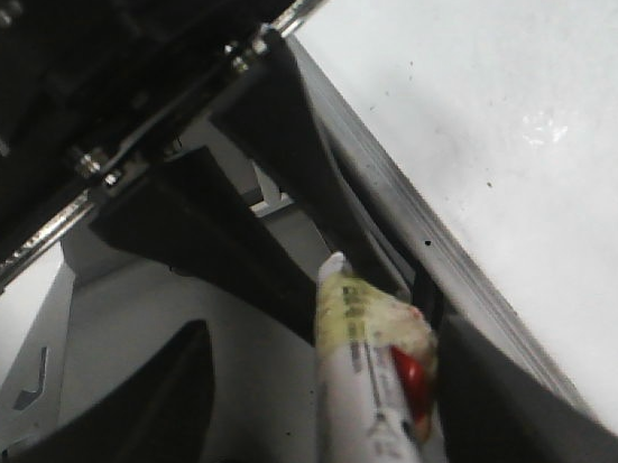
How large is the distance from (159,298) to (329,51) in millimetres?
1142

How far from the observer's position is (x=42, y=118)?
0.395 ft

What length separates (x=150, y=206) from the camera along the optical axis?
0.422 ft

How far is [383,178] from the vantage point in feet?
0.945

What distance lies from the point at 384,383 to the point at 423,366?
16 millimetres

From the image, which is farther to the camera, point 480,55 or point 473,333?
point 480,55

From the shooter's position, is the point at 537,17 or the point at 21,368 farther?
the point at 21,368

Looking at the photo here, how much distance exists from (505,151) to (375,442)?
18.7 centimetres

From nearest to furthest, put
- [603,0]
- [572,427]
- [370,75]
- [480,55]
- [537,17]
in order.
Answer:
[572,427] → [603,0] → [537,17] → [480,55] → [370,75]

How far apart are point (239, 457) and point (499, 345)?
40.07 inches

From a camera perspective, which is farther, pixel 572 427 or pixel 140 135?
pixel 140 135

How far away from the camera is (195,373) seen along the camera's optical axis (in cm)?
9.7

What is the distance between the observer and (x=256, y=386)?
1216 millimetres

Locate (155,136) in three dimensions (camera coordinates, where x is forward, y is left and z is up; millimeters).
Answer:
(128, 36, 22)

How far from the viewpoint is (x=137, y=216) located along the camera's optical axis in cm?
13.0

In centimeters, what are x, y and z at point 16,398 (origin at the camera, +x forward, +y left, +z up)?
(42.5, 21.7, -12.4)

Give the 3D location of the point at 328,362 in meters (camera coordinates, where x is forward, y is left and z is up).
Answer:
(0.103, -0.004, -0.024)

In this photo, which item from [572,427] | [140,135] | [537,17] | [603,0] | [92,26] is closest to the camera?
[572,427]

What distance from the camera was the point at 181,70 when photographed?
0.125 metres

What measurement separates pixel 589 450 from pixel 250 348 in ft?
4.042

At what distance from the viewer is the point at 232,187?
13.9 centimetres

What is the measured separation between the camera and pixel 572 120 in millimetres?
217

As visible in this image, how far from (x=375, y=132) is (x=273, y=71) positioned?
0.179 meters
